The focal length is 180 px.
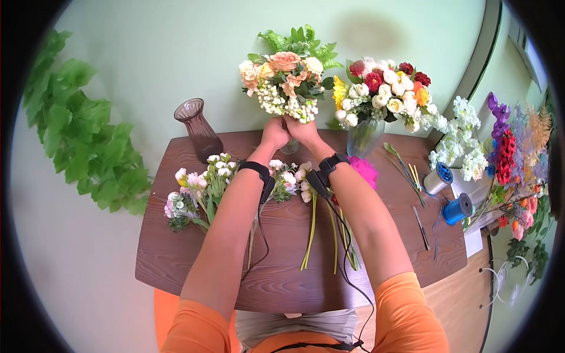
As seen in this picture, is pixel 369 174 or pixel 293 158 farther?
pixel 293 158

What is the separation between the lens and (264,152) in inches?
15.84

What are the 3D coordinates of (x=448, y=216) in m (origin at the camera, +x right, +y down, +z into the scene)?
(0.592, 0.151, 0.447)

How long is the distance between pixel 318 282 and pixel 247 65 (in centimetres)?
55.9

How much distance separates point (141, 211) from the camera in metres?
0.523

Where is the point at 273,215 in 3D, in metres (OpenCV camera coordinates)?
(-0.039, 0.113, 0.487)

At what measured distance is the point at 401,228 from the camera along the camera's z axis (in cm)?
46.0

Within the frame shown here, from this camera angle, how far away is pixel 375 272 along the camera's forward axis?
0.747 feet

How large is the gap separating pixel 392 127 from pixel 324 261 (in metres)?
0.585

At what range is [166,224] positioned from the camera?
0.469m

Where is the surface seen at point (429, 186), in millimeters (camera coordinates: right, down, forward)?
(525, 42, 515)

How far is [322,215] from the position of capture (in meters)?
0.481

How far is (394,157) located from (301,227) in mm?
434

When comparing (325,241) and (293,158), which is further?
(293,158)

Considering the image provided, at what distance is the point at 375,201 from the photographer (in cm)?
27.6

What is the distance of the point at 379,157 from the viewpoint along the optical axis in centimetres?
58.7

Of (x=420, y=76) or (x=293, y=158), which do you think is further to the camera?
(x=293, y=158)

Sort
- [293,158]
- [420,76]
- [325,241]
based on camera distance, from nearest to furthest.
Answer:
[420,76] < [325,241] < [293,158]

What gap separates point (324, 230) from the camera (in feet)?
1.519

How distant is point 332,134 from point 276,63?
1.368 ft

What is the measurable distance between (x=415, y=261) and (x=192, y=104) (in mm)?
826

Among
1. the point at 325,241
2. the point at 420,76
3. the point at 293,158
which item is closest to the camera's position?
the point at 420,76

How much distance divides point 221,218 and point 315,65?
1.118ft
